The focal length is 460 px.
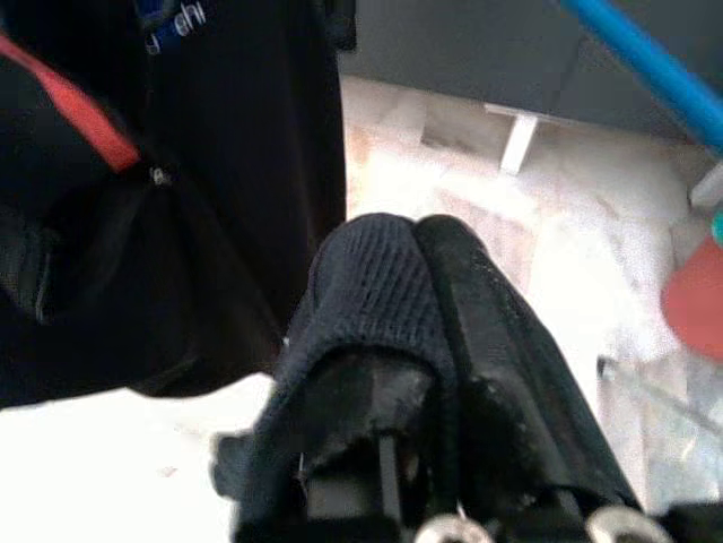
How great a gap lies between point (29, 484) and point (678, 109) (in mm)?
918

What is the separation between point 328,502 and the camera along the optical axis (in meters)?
0.067

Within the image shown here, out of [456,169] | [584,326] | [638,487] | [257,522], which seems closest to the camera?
[257,522]

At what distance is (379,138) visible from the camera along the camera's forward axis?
3.385 feet

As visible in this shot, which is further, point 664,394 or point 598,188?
point 598,188

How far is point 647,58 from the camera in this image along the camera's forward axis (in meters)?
0.112

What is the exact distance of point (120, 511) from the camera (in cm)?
67.6

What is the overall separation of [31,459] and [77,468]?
0.268 ft

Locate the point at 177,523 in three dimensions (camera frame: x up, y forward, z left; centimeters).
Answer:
(-37.6, 66.3, 26.7)

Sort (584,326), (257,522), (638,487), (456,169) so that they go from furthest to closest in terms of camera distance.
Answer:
1. (456,169)
2. (584,326)
3. (638,487)
4. (257,522)

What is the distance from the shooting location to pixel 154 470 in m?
0.704

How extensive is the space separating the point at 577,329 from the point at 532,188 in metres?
0.306

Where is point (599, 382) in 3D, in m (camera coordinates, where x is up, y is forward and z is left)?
(-0.191, 0.736, -0.386)

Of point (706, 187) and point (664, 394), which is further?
point (706, 187)

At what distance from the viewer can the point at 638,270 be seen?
833 mm

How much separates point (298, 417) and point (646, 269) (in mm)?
923

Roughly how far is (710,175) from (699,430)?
0.522m

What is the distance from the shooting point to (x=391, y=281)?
0.226 ft

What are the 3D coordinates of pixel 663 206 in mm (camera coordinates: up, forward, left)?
(114, 891, -593)

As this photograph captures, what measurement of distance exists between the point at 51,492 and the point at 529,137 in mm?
1022

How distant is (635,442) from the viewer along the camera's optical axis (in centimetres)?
68.2

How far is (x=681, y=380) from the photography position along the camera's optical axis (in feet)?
2.393

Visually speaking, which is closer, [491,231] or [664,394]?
[664,394]
